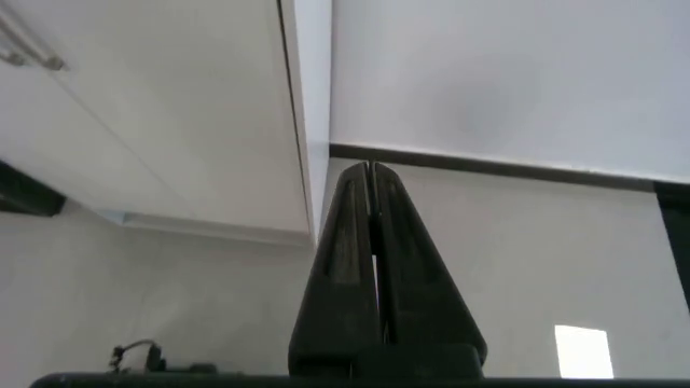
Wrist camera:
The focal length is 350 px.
What's the z-distance of pixel column 473, row 300 from the camera?
A. 0.907 m
B. 2.645 m
C. 1.549 m
=> A.
